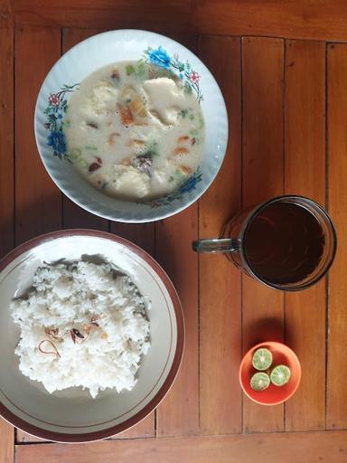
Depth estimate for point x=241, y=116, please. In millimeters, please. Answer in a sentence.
I'd estimate 768 mm.
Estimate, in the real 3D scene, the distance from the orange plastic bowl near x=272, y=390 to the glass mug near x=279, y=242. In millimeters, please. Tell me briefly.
About 159 mm apart.
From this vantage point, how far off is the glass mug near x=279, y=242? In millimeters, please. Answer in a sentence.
It's roughly 725 mm from the lens.
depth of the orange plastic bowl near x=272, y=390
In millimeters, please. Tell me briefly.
Depth: 763 mm.
